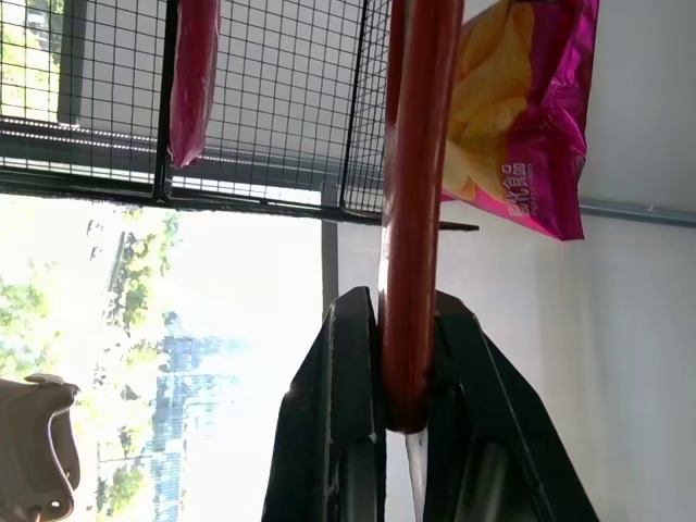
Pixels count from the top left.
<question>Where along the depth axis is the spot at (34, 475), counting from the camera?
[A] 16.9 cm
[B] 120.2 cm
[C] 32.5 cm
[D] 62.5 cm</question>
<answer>[C]</answer>
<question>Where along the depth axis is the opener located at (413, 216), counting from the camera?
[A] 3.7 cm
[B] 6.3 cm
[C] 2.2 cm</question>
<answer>[B]</answer>
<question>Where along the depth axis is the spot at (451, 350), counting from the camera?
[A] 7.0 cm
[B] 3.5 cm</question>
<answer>[A]</answer>
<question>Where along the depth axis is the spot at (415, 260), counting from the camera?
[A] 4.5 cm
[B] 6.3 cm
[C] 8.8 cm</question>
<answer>[B]</answer>
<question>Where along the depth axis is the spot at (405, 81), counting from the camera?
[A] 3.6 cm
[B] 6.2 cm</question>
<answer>[B]</answer>
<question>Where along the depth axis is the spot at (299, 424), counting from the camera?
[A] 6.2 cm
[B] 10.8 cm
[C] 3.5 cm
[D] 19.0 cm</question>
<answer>[A]</answer>
